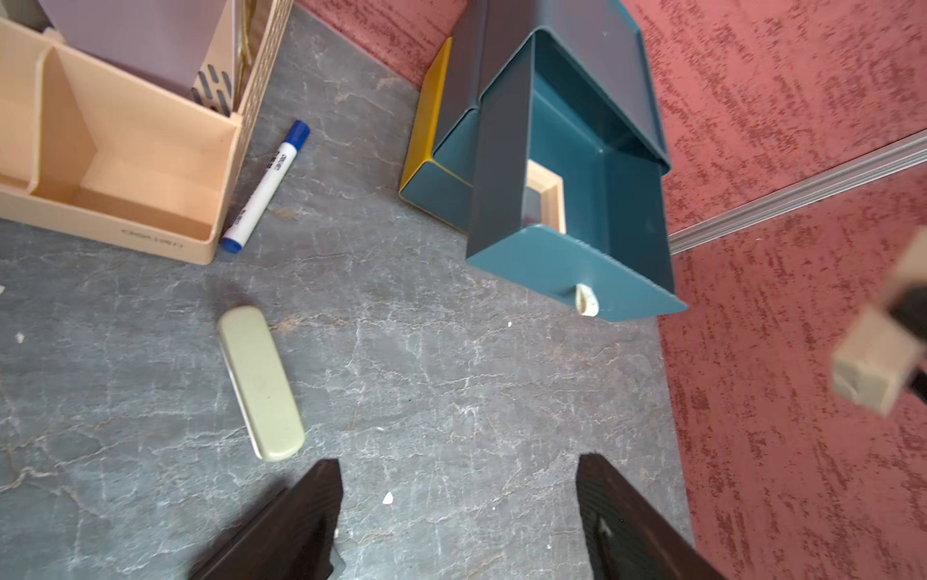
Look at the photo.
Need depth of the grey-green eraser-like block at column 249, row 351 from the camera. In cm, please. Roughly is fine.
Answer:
Its depth is about 23 cm.
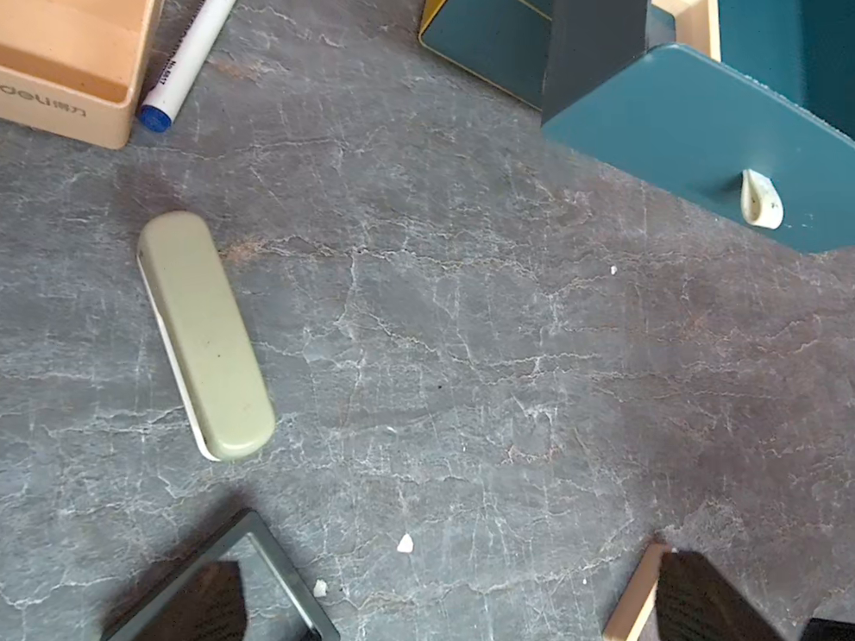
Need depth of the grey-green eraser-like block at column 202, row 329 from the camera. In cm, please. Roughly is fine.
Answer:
Its depth is about 25 cm.
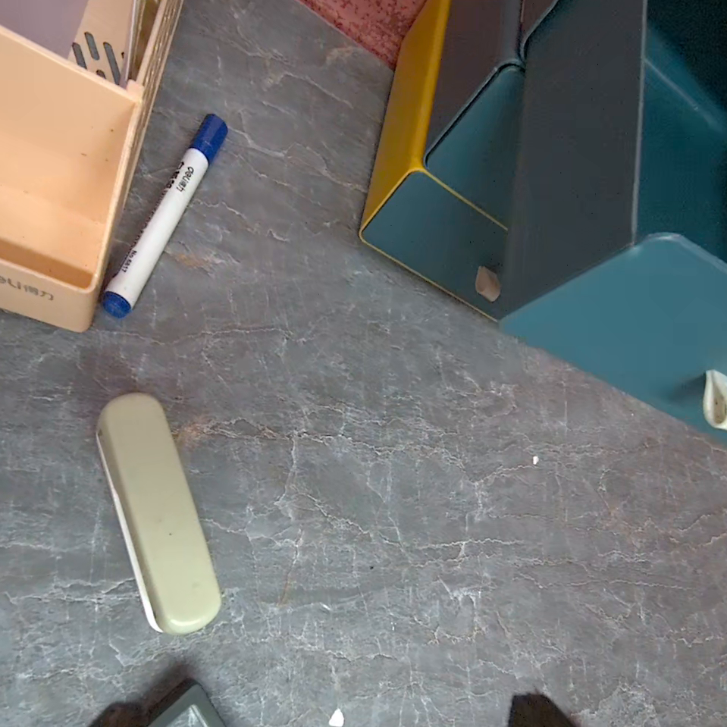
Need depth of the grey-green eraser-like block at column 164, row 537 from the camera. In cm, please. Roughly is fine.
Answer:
Its depth is about 23 cm.
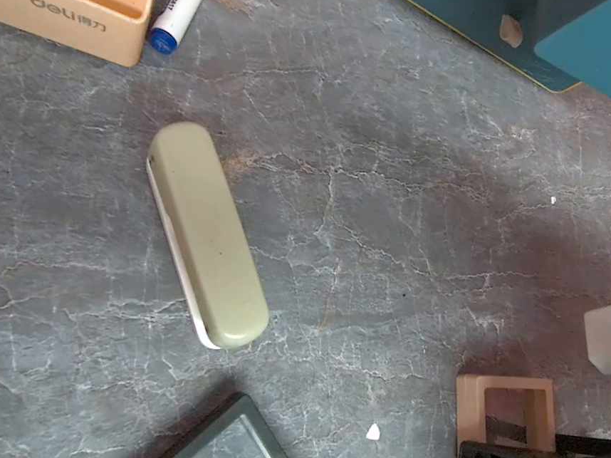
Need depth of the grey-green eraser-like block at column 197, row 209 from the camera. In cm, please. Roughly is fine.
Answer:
Its depth is about 23 cm.
